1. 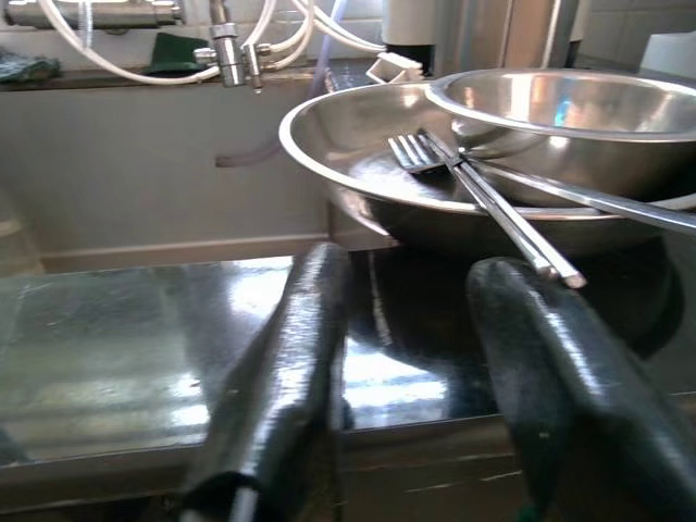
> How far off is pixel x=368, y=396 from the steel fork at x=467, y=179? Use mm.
86 mm.
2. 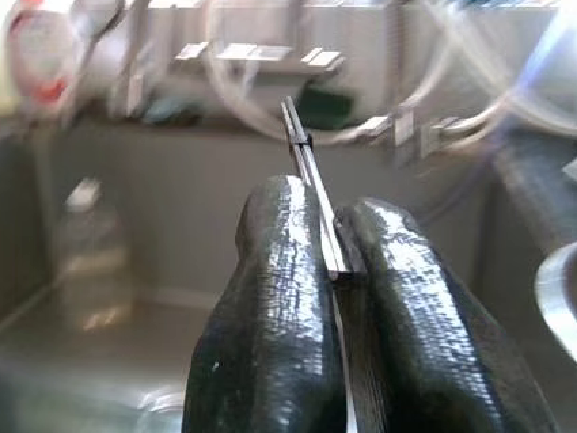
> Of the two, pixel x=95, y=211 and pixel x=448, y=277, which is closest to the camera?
Pixel x=448, y=277.
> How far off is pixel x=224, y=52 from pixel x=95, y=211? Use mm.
221 mm.
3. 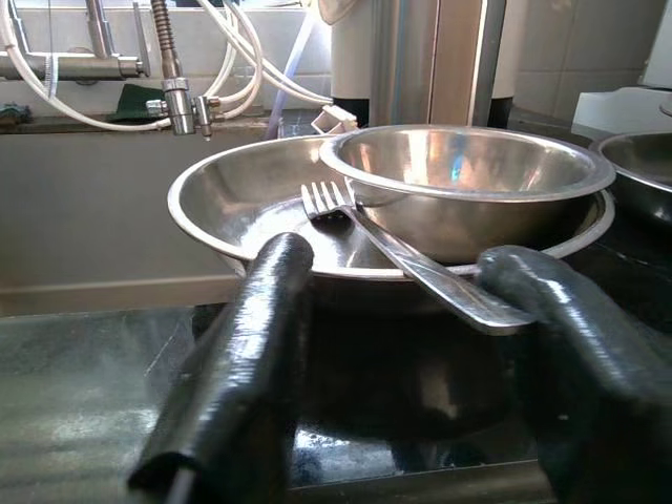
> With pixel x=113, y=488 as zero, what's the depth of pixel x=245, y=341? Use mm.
-36 mm.
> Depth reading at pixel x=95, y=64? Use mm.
487 mm.
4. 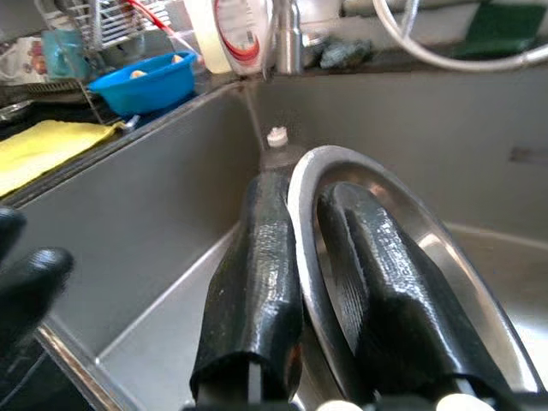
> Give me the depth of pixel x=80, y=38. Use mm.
565 mm.
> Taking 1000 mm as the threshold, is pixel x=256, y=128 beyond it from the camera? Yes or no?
No.
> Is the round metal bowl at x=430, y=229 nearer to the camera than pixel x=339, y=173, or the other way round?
Pixel x=339, y=173.
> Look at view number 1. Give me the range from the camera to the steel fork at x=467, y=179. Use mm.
155 mm.
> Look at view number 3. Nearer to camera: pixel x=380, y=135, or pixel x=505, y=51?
Pixel x=380, y=135.
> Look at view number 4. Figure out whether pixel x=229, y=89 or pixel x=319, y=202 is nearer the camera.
Pixel x=319, y=202.
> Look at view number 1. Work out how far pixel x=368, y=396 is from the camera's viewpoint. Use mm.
109 mm.
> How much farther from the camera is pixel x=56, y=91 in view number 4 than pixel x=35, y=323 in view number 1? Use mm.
514 mm.
